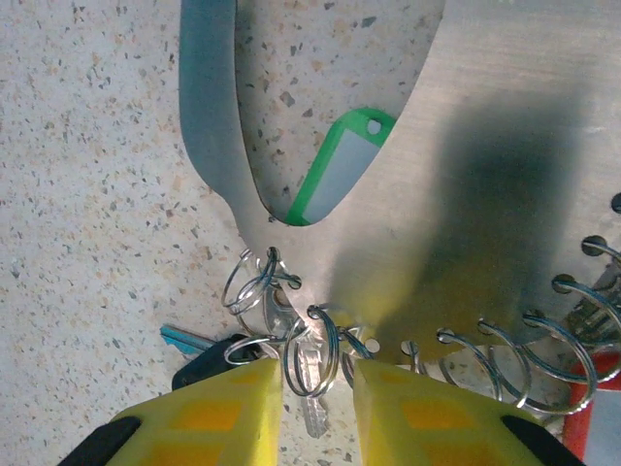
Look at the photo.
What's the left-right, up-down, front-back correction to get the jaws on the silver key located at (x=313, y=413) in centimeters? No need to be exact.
left: 0, down: 3, forward: 1
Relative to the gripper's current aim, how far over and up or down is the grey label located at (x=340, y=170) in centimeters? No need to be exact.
right: 1, up: 4
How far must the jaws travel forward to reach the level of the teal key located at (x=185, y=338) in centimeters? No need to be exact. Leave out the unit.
4
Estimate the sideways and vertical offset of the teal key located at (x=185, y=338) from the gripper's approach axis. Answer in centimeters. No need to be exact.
left: 5, down: 2
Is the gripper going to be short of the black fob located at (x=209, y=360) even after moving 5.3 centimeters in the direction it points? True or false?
False
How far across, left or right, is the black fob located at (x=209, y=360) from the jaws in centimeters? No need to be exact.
left: 4
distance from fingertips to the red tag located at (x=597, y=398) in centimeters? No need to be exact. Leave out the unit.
6
